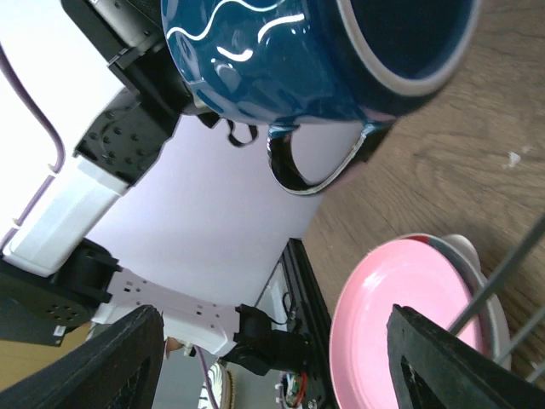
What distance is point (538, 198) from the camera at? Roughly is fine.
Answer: 285 mm.
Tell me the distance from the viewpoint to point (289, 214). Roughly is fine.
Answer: 797 mm.
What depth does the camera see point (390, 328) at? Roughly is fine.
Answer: 93 mm.
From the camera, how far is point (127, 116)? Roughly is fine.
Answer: 260 mm.
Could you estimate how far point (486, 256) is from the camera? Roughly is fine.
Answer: 314 mm.
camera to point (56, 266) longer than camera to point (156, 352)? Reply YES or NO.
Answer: YES.
